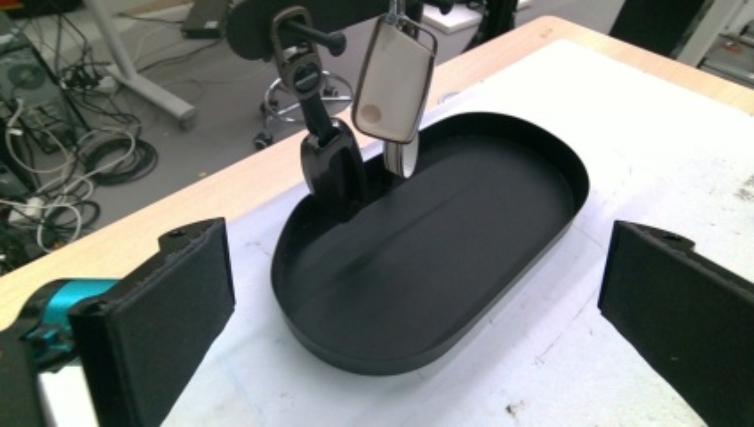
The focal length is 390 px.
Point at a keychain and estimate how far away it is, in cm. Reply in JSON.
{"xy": [401, 52], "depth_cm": 21.1}
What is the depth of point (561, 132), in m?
0.423
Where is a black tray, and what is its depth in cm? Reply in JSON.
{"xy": [388, 280], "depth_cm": 29.2}
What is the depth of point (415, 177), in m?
0.363
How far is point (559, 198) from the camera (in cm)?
35.5
